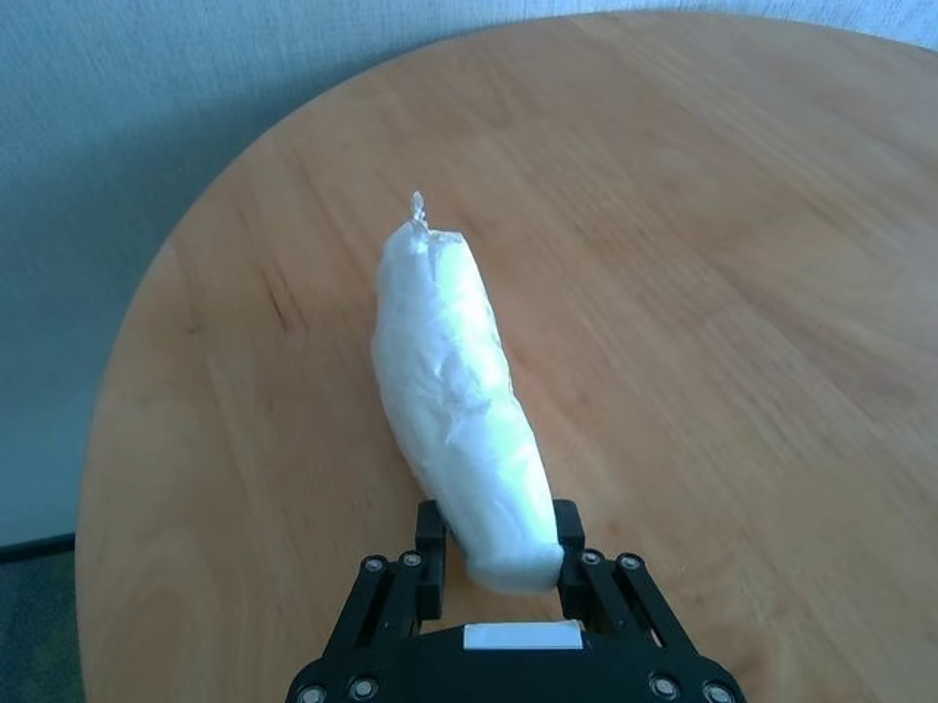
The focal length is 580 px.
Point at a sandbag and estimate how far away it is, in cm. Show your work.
Position in the image: (453, 394)
Edge pixels: (389, 421), (512, 381)
Apparent span = √((512 − 389)² + (421 − 381)²) = 129 px
Real span ≈ 4.1 cm
Depth = focal length × real span / apparent span = 580 × 4.1 / 129 = 18.4 cm
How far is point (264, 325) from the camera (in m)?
0.251
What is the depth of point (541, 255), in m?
0.278
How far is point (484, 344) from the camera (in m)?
0.181
